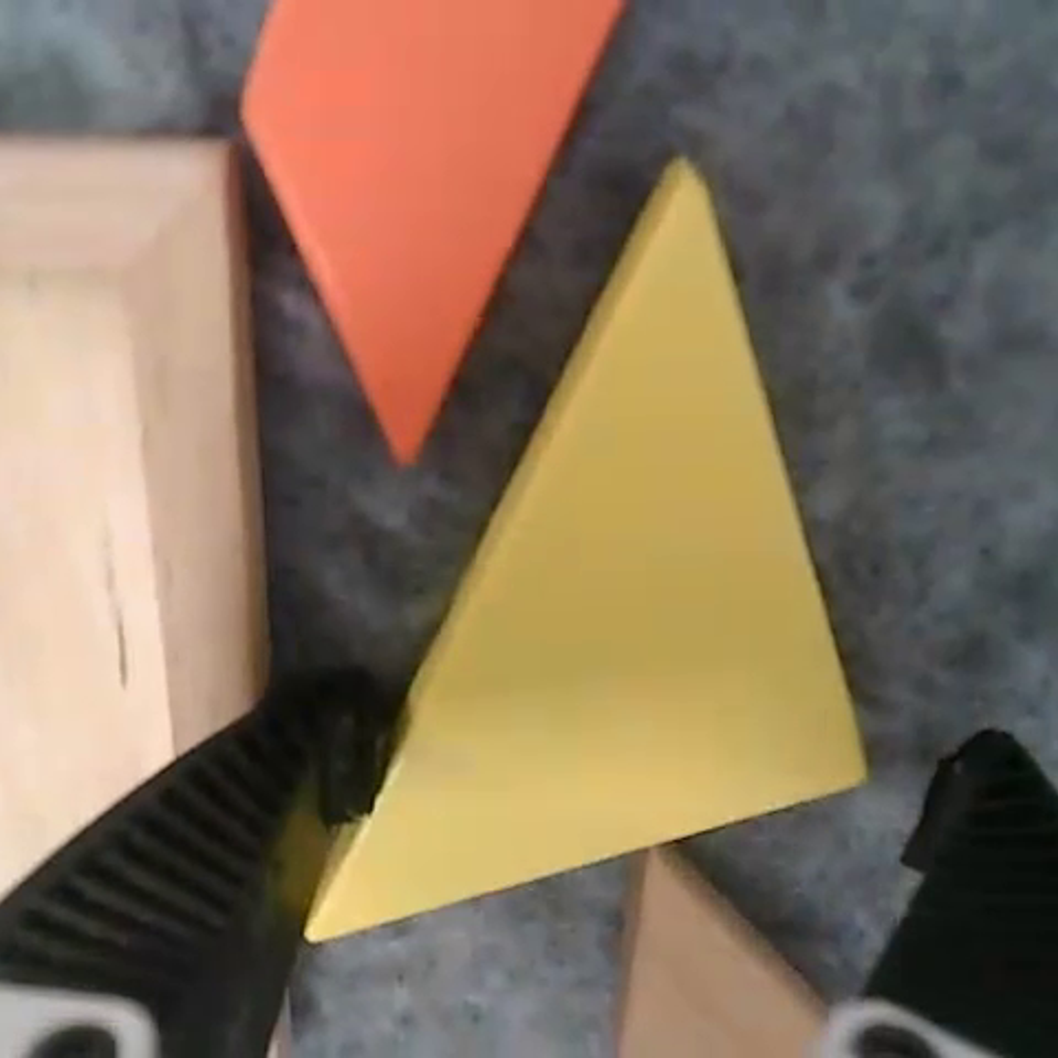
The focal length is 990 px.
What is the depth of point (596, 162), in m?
0.093
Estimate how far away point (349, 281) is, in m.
0.093
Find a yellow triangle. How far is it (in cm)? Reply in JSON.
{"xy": [627, 640], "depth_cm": 10.7}
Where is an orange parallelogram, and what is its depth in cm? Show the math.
Position in the image: (406, 155)
Endpoints: (240, 108), (519, 235)
Size in the image = sqrt((519 - 240)^2 + (235 - 108)^2) = 307 px
Actual size ≈ 2.7 cm
Distance from the camera = focal length * actual size / size in the image = 990 * 2.7 / 307 = 8.7 cm
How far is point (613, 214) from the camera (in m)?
0.095
